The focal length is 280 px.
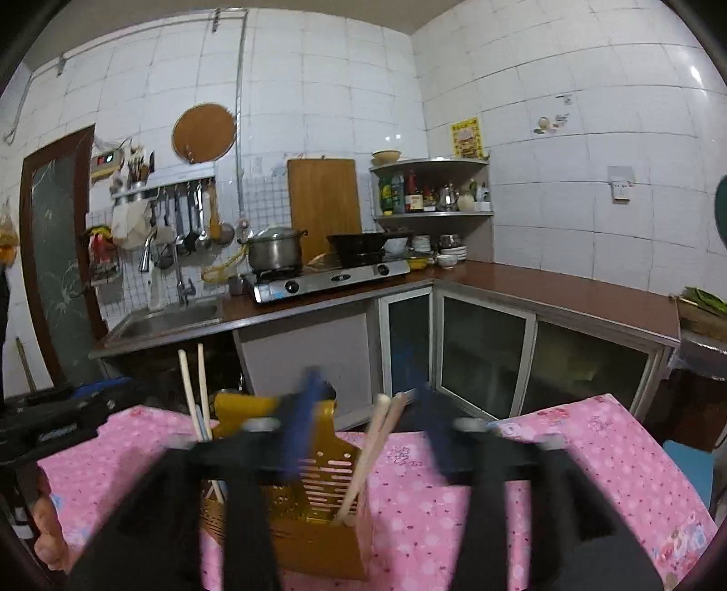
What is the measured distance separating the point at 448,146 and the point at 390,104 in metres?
0.504

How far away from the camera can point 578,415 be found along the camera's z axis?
12.57 inches

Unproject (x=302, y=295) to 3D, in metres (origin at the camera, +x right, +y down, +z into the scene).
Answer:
(-0.250, -0.014, 1.110)

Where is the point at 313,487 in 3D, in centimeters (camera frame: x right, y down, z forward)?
(-4.5, 16.6, 20.3)

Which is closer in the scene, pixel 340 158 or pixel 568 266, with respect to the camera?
pixel 568 266

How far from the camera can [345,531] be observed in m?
0.127

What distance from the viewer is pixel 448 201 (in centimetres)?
148.7

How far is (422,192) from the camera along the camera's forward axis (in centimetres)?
160.0

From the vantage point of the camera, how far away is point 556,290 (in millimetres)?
936

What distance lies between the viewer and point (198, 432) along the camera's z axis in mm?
192

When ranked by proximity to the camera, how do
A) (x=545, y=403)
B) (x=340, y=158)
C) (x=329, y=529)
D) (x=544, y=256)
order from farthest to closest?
1. (x=340, y=158)
2. (x=544, y=256)
3. (x=545, y=403)
4. (x=329, y=529)

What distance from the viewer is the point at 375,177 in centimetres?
168.0

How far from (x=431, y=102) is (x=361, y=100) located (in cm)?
56.0

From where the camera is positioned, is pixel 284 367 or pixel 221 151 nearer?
pixel 284 367

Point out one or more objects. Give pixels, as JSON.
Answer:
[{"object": "dark door", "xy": [59, 255]}]

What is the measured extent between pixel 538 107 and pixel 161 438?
1918 millimetres

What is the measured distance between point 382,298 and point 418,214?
25.09 inches

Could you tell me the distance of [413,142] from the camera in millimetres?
1771
